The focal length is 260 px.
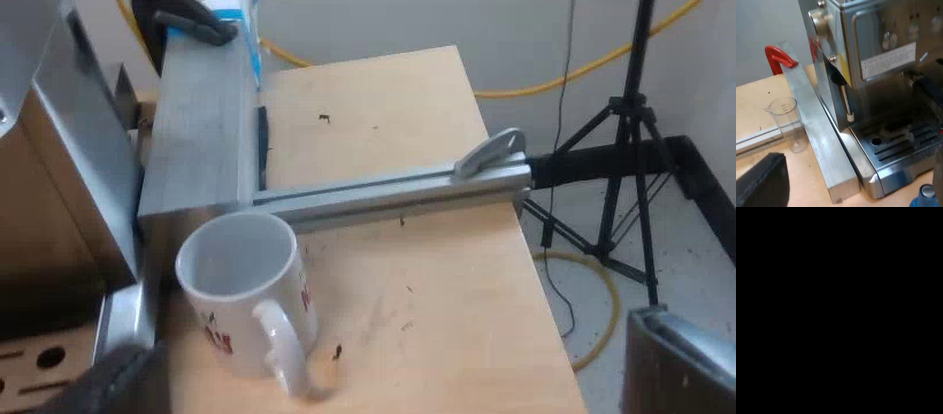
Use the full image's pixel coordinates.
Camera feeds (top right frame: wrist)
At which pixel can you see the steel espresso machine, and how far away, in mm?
(885, 47), 283 mm

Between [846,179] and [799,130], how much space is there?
0.147 m

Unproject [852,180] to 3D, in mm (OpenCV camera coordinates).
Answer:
(20, 124, 417)

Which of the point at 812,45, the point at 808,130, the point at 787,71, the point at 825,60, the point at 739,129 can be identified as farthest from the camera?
the point at 787,71

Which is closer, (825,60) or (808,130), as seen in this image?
(825,60)

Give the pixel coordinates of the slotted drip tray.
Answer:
[902,144]

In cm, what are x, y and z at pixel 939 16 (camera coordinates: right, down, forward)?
(10.9, -9.5, 28.5)

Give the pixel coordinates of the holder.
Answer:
(930, 91)

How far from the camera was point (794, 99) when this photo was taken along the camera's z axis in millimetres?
490

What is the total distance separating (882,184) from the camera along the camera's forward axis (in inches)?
16.01

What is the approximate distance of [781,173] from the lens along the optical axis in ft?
0.363

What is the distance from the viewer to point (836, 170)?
0.427 meters

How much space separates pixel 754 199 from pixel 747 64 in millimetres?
938

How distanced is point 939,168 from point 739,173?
0.484m

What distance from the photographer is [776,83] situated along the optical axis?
0.740m

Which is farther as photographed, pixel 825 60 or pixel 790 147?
pixel 790 147

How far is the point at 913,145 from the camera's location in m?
0.434

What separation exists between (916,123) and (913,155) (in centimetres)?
7.3

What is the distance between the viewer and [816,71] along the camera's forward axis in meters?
0.525

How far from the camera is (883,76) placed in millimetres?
307
